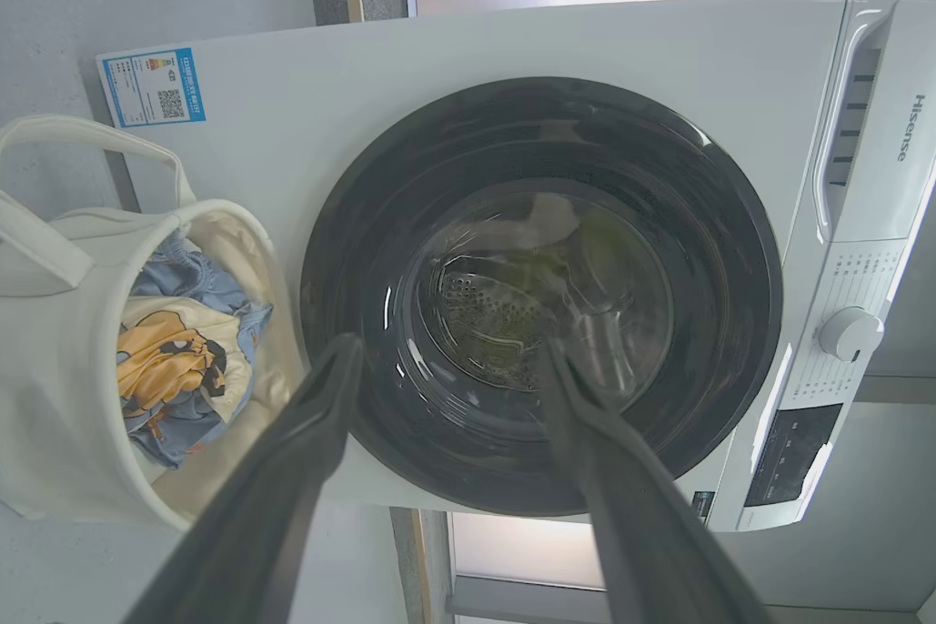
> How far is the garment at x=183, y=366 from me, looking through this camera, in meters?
About 0.376 metres.
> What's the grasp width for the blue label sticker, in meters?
0.066 metres or so.
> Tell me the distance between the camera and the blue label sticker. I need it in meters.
0.447 metres.
